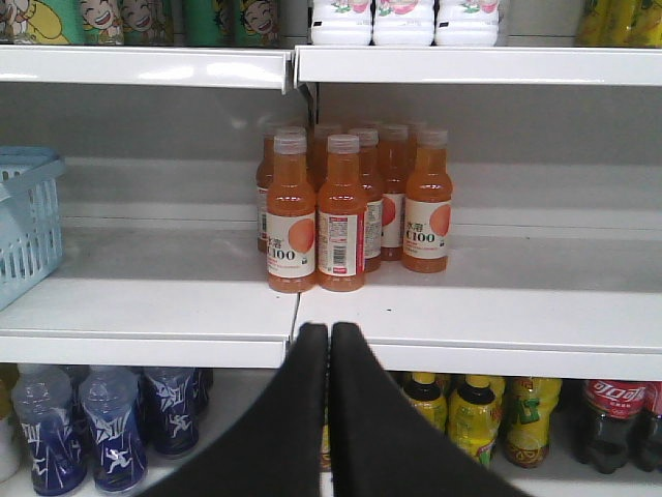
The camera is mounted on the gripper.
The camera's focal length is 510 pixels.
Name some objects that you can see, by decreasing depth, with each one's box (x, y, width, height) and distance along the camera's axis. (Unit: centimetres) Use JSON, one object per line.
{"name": "dark cola bottle", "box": [632, 382, 30, 89], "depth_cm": 74.6}
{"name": "yellow bottle", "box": [505, 377, 57, 91], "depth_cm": 72.7}
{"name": "dark cola bottle", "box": [574, 380, 72, 94], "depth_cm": 72.2}
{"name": "green can", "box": [183, 0, 49, 47], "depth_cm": 72.1}
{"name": "orange juice bottle", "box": [378, 124, 30, 137], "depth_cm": 71.8}
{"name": "green can", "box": [234, 0, 44, 47], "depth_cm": 70.0}
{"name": "orange juice bottle", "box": [310, 123, 31, 69], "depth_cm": 68.9}
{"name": "orange juice bottle", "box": [402, 129, 50, 144], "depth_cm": 68.5}
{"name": "orange juice bottle", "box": [349, 128, 35, 144], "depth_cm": 67.4}
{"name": "yellow bottle", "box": [403, 372, 45, 61], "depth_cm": 66.3}
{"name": "yellow bottle", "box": [448, 375, 51, 92], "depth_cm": 65.6}
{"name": "light blue plastic basket", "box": [0, 147, 65, 164], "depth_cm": 64.3}
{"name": "green can", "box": [120, 0, 54, 46], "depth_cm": 63.8}
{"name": "orange juice bottle", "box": [318, 135, 49, 156], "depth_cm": 62.3}
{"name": "orange juice bottle", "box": [267, 134, 50, 159], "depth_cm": 62.1}
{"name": "green can", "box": [80, 0, 44, 46], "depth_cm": 55.3}
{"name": "white bottle", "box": [311, 0, 61, 46], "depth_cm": 51.5}
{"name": "white bottle", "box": [373, 0, 61, 46], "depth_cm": 51.3}
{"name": "white bottle", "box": [434, 0, 66, 46], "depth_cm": 51.0}
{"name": "green can", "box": [4, 0, 81, 45], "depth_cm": 48.1}

